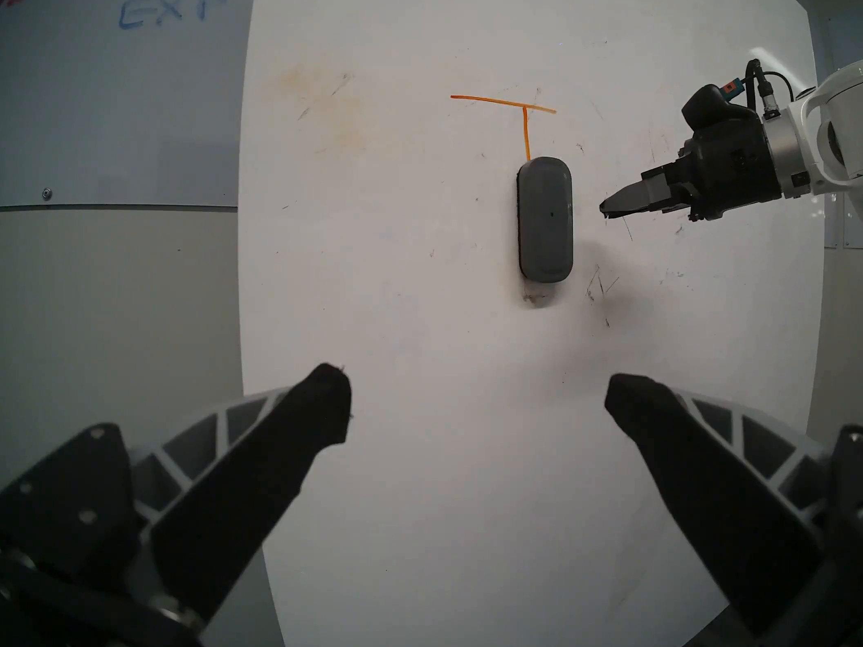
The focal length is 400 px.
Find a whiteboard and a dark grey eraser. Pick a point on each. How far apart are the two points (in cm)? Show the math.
Whiteboard: pixel (485, 533), depth ~ 40.6 cm
Dark grey eraser: pixel (543, 178), depth ~ 38.5 cm
Offset across the image ~ 37.7 cm
Depth offset = 40.6 - 38.5 = 2.1 cm
Straight-line distance = sqrt(offset across the image**2 + depth offset**2) = sqrt(37.7**2 + 2.1**2) = 37.8 cm
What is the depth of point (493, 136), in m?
0.383
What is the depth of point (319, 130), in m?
0.300
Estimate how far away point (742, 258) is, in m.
0.643
